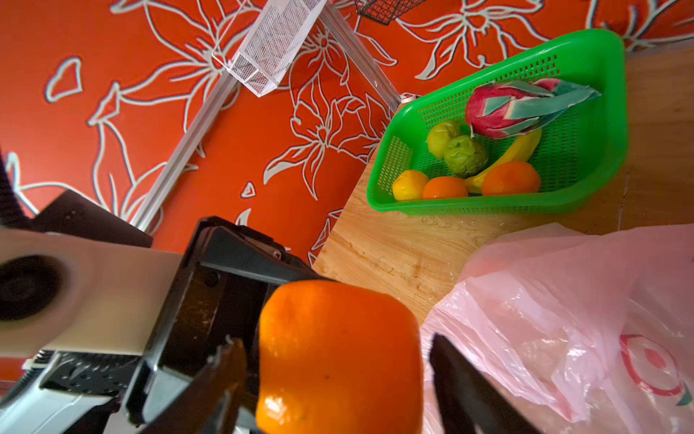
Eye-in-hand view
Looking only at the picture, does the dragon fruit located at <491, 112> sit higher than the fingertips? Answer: yes
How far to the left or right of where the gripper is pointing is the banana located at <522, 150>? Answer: 30.5 centimeters right
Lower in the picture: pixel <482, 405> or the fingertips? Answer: pixel <482, 405>
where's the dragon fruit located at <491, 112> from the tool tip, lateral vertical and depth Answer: 24.9 centimeters right / 4.4 centimeters up / 34.6 centimeters forward
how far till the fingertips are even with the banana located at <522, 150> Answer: 32.8 centimeters
